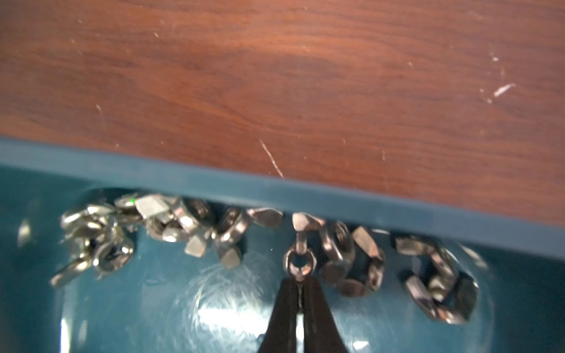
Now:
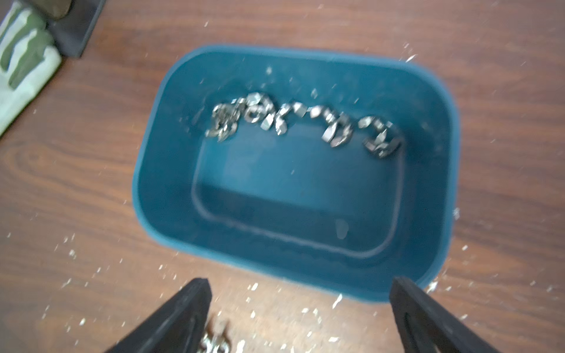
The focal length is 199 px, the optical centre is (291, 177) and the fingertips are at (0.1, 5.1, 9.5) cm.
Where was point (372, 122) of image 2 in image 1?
[423, 248]
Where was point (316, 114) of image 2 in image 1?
[301, 224]
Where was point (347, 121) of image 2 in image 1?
[371, 250]
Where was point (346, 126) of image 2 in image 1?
[372, 263]
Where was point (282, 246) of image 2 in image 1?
out of view
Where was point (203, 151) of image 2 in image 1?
[73, 299]
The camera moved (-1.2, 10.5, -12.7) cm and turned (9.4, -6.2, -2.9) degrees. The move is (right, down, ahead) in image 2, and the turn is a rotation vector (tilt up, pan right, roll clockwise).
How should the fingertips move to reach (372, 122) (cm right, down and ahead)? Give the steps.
In image 1: (423, 248)
Lens distortion: small
Without the rotation = (423, 248) rotated by (-9.4, 6.2, 2.9) degrees = (465, 305)
Shift in y = 305 - 122 = 183 px
Pixels from centre = 305 - 177 = 128 px
Depth = (focal length × move down - pixels from centre × move ahead) / shift = (199 × 10.5 - 128 × (-12.7)) / 183 = (2089.5 - (-1625.6)) / 183 = 3715.1 / 183 = 20.3 cm
Right of the camera ≈ 8.3 cm
Down from the camera ≈ -5.3 cm
Offset = (right, down, depth) - fingertips = (8.3, -5.3, 20.3) - (0.1, 5.1, 9.5) = (8.2, -10.4, 10.8) cm
Between the fingers? no
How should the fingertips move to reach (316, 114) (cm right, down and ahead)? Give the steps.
In image 1: (301, 224)
Lens distortion: small
Without the rotation = (301, 224) rotated by (-9.4, 6.2, 2.9) degrees = (321, 262)
Shift in y = 262 - 114 = 148 px
Pixels from centre = 262 - 177 = 85 px
Depth = (focal length × move down - pixels from centre × move ahead) / shift = (199 × 10.5 - 85 × (-12.7)) / 148 = (2089.5 - (-1079.5)) / 148 = 3169 / 148 = 21.4 cm
Right of the camera ≈ 2.7 cm
Down from the camera ≈ -6.3 cm
Offset = (right, down, depth) - fingertips = (2.7, -6.3, 21.4) - (0.1, 5.1, 9.5) = (2.6, -11.4, 11.9) cm
Between the fingers? no
